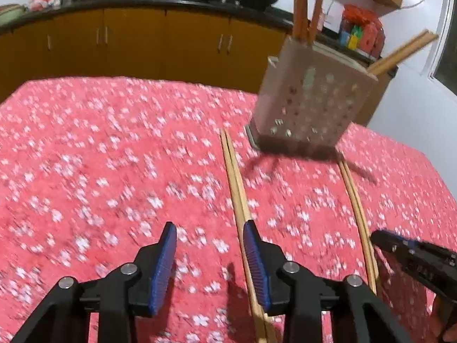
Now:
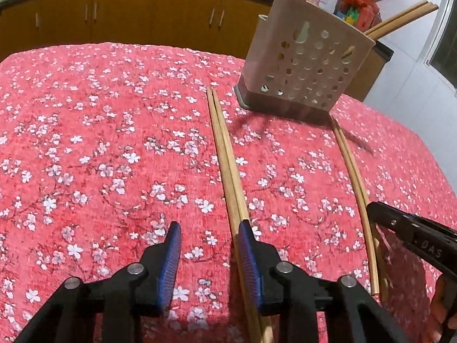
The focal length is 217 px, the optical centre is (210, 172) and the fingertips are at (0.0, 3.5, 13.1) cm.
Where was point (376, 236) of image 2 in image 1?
[378, 262]
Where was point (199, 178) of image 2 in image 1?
[216, 220]
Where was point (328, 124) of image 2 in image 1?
[333, 158]
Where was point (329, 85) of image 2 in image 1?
[334, 123]
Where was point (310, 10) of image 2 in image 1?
[316, 56]
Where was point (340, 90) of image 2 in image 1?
[344, 126]
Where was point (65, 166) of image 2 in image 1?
[93, 208]
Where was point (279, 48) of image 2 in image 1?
[288, 94]
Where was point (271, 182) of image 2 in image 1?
[279, 222]
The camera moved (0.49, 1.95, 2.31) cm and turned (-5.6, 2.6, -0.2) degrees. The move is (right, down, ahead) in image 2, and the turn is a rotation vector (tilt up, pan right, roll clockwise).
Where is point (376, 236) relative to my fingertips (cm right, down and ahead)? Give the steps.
Same point in image 1: (378, 262)
Lens distortion: too large to triangulate
Depth by eye ~ 16.7 cm
Right of the camera ~ 17.1 cm
Down from the camera ~ 6.6 cm
From the fingertips = (right, down, depth) - fingertips = (17.1, 6.6, 16.7) - (0.0, 3.5, 13.1) = (17.1, 3.1, 3.6) cm
Between the fingers? no
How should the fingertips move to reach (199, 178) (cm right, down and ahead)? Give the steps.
Same point in image 1: (216, 220)
Lens distortion: too large to triangulate
Depth by eye ~ 16.6 cm
Right of the camera = (x - centre x) * depth / focal length = (199 - 210) * 16.6 / 217 = -0.8 cm
Down from the camera = (y - centre y) * depth / focal length = (178 - 172) * 16.6 / 217 = 0.5 cm
From the fingertips = (right, down, depth) - fingertips = (-0.8, 0.5, 16.6) - (0.0, 3.5, 13.1) = (-0.8, -3.0, 3.5) cm
Between the fingers? no
